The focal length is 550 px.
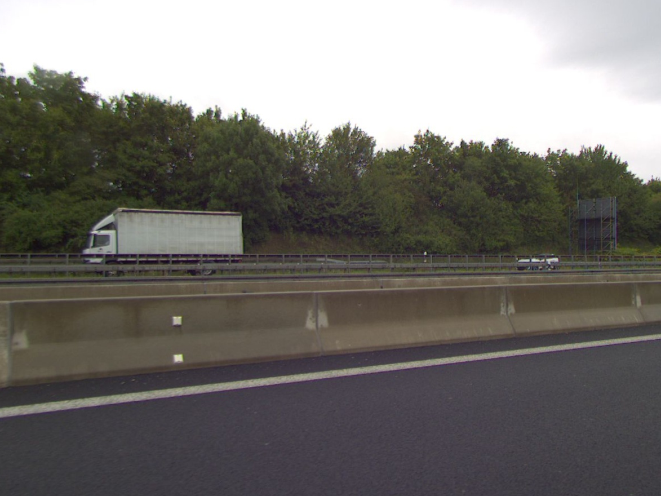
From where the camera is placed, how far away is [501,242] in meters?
59.3

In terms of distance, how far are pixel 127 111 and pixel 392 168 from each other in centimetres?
3041

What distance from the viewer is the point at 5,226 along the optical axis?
36.9m

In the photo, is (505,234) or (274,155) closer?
(274,155)

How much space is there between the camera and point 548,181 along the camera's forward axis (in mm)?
62945

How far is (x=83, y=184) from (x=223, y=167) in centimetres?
996

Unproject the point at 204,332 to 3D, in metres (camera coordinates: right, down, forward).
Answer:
(-1.51, 0.98, 6.75)

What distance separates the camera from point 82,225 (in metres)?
39.5

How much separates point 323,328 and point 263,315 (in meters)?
0.86

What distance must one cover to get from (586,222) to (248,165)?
1671 inches

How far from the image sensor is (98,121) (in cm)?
4372

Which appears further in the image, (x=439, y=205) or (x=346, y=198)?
(x=439, y=205)

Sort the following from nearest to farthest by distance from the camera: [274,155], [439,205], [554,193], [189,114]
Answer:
[274,155], [189,114], [439,205], [554,193]

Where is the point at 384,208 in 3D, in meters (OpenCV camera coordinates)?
(5.10, -3.51, 51.81)

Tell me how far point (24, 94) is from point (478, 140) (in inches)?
1819

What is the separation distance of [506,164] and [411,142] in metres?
11.6

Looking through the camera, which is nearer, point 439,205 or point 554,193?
point 439,205

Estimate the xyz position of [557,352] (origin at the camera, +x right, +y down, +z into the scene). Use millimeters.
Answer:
(3061, 1354, 7400)

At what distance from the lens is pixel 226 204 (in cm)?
4314

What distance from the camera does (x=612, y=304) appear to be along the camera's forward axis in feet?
34.3

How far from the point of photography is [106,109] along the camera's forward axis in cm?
4337

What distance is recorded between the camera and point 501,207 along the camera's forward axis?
6027cm

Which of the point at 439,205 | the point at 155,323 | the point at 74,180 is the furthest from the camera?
the point at 439,205
